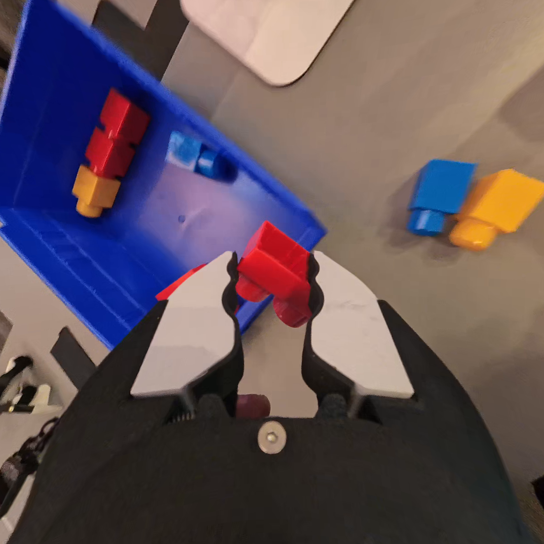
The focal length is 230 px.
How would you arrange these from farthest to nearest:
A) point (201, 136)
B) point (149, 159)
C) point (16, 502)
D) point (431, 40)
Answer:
point (16, 502) → point (149, 159) → point (201, 136) → point (431, 40)

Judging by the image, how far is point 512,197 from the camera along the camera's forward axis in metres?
0.17

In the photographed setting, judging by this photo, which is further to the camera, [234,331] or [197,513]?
[234,331]

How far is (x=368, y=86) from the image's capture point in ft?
0.71

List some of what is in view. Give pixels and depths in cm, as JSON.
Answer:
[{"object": "red two-stud block", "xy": [274, 272], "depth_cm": 12.0}, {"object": "blue bin", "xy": [54, 236], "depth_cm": 27.6}]

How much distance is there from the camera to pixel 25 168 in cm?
25.3

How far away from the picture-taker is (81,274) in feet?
0.85

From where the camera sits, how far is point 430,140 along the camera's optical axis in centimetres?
20.9

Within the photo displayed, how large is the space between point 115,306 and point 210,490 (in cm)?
26.7

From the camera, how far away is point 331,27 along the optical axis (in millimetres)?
214

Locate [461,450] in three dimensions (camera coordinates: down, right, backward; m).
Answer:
(0.038, 0.041, -0.050)

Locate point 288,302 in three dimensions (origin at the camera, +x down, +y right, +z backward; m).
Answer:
(0.017, 0.009, -0.130)

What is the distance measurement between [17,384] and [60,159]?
595 mm

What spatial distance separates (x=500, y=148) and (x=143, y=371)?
0.958 feet

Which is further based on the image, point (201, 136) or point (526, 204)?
point (201, 136)

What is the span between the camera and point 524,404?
8.61 inches

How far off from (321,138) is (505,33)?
15.2cm

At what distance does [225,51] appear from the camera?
0.814 feet
